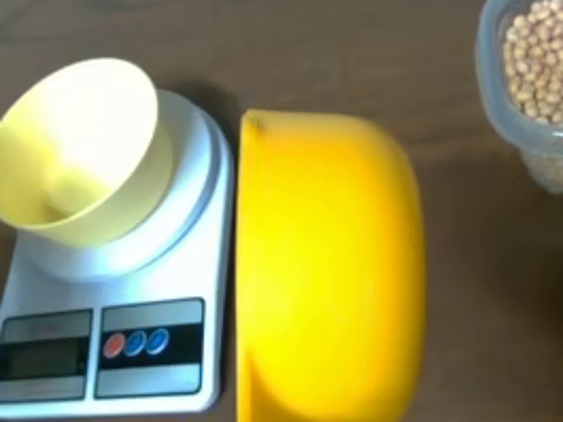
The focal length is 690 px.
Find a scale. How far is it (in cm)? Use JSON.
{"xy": [107, 350], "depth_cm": 39.9}
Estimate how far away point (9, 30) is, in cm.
63.4
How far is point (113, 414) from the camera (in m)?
0.40
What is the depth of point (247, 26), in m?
0.51
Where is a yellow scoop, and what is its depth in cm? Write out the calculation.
Location: (330, 274)
Opposite edges: (236, 314), (423, 314)
Size in the image = 423 − 236 = 187 px
Real size ≈ 2.8 cm
Distance = focal length × real size / size in the image = 690 × 2.8 / 187 = 10.3 cm
